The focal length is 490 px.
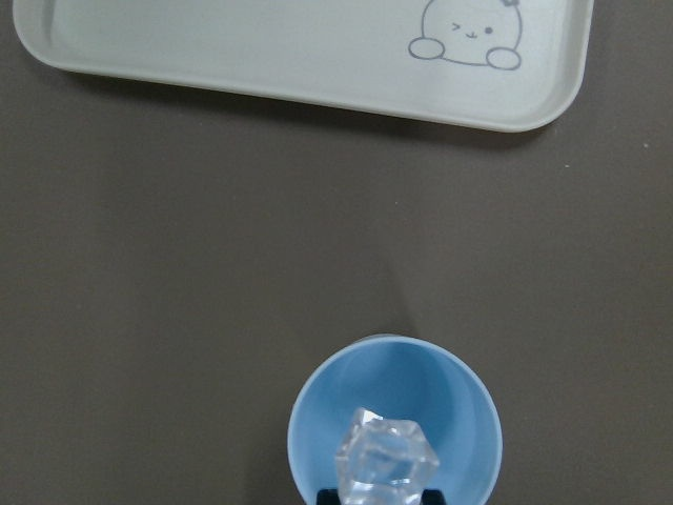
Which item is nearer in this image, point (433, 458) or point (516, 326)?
point (433, 458)

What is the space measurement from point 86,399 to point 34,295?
0.213 ft

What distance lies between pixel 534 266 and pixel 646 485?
0.125 m

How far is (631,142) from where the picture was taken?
254 mm

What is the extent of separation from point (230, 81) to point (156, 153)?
5.7 centimetres

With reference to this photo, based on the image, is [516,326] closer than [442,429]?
No

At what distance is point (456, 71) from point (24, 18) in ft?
0.788

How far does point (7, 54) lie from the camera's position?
0.905 feet

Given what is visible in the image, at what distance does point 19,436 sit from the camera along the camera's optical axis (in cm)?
26.8

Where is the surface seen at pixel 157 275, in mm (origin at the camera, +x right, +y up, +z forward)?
(-99, -13, 267)

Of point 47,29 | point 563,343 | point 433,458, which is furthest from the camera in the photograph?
point 47,29

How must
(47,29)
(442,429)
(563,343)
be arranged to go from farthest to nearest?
(47,29), (563,343), (442,429)

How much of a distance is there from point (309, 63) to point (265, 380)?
0.173m

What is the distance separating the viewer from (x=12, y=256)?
0.272 m

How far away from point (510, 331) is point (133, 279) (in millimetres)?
205

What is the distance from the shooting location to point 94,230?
0.884 feet

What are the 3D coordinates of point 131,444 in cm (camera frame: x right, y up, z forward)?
(-11.2, -10.5, 26.4)

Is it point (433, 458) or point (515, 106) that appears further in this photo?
point (515, 106)

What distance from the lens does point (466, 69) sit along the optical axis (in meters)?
0.260

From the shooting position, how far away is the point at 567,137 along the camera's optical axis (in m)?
0.256

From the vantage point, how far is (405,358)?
0.803 ft

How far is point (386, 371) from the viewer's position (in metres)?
0.247

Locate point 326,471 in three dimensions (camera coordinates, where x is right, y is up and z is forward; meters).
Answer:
(-0.005, -0.094, 0.207)
